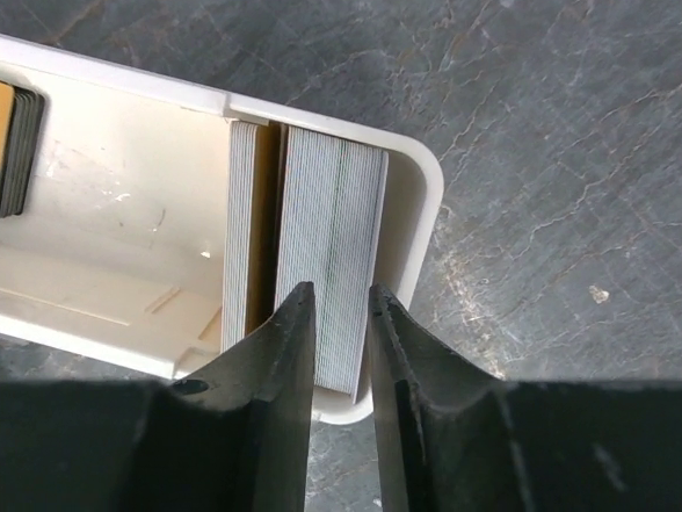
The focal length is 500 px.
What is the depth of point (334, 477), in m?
0.24
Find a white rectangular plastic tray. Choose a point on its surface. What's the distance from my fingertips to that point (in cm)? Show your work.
Where the fingertips would meet: at (341, 291), depth ≈ 15.0 cm
White rectangular plastic tray: at (87, 276), depth ≈ 21.4 cm
Ahead = object depth − fingertip depth = 21.4 − 15.0 = 6.4 cm
Right of the fingertips ≈ -10.9 cm
Down from the fingertips ≈ 0.1 cm
Total distance = √(ahead² + right² + down²) = √(6.4² + (-10.9)² + 0.1²) = 12.6 cm
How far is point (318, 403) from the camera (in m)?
0.17
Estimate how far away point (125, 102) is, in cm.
21.2
